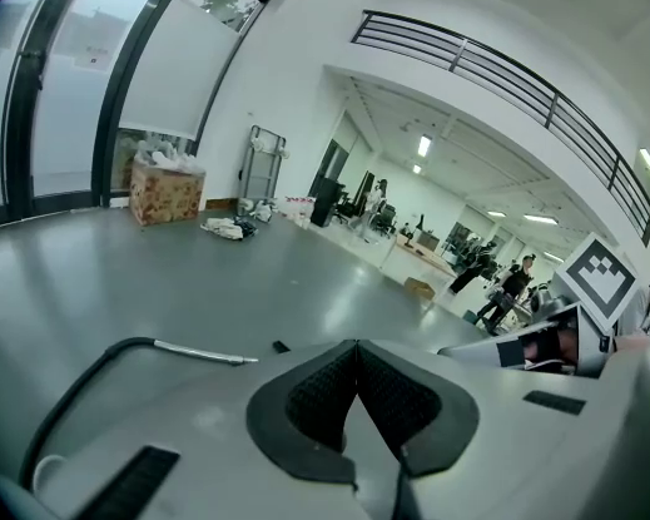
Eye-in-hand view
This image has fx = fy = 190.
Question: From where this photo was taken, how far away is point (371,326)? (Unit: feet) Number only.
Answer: 4.7

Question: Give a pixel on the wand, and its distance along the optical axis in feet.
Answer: (204,355), 2.5 feet

